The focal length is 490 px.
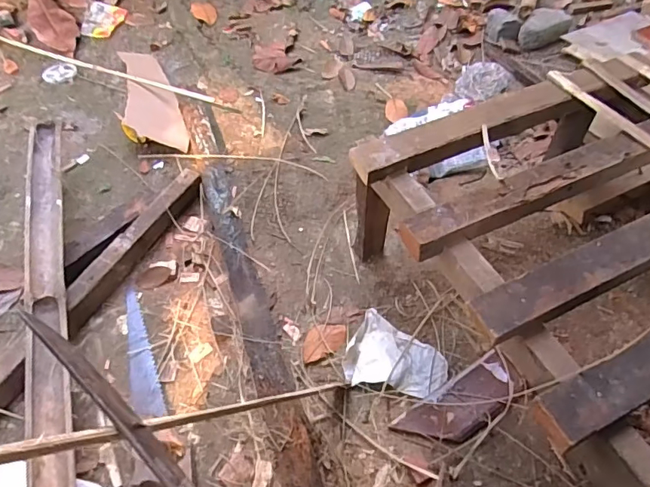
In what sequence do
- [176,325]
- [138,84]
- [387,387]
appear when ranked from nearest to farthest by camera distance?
1. [387,387]
2. [176,325]
3. [138,84]

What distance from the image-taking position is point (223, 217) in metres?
1.074

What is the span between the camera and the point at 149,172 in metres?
1.239

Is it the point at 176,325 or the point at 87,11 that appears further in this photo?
the point at 87,11

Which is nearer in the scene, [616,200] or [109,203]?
[616,200]

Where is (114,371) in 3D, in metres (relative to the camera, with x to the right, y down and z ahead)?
(-0.393, 0.239, 0.926)

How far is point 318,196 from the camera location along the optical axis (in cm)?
116.4

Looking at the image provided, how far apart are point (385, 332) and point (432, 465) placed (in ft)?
0.798

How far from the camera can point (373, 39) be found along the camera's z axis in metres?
1.546

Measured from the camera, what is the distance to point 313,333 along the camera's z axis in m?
0.944

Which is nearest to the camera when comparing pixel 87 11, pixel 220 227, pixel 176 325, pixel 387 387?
pixel 387 387

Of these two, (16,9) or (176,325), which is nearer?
(176,325)

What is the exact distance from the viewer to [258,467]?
80.8 centimetres

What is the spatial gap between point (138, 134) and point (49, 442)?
108.0cm

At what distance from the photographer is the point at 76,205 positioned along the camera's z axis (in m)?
1.176

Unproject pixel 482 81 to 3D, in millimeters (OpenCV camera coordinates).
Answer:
(444, -457, 1397)

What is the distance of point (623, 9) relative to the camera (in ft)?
5.070

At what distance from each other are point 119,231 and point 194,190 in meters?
0.181

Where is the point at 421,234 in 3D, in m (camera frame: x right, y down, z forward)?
(0.137, -0.013, 0.706)

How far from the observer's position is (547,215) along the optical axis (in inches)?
43.22

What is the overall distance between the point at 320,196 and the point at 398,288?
11.86 inches

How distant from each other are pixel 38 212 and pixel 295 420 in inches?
26.84

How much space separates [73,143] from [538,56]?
1341mm
